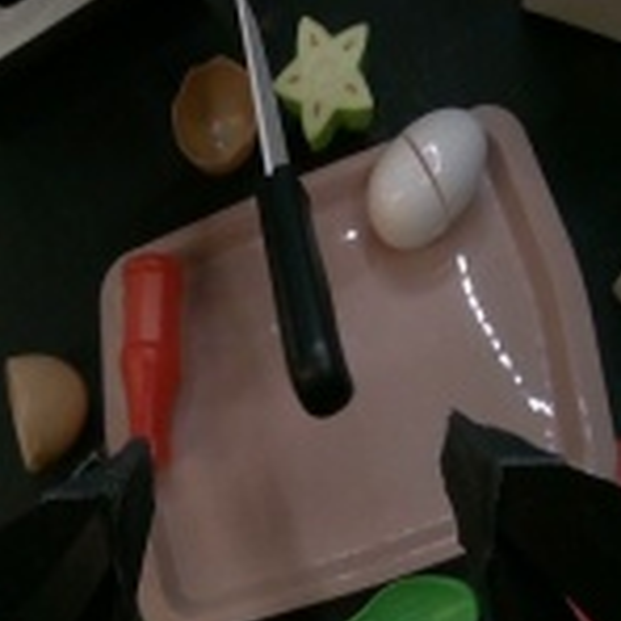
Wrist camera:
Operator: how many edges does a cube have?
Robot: a cube has 12 edges.
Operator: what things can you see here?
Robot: knife, pink tray, toy egg, eggshell-like pieces, star-shaped slice, red bottle-shaped thing, something green
Operator: distance from camera to the star at (337, 69)?
Robot: It's roughly 31.7 cm from the lens.
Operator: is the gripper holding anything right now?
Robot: no, its jaws are open and there's nothing between them but the view of the tray.
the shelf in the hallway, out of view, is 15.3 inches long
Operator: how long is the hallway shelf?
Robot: 15.3 inches
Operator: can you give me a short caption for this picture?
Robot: a robot gripper hovers over a pink tray with a knife and some toy food on and around it.
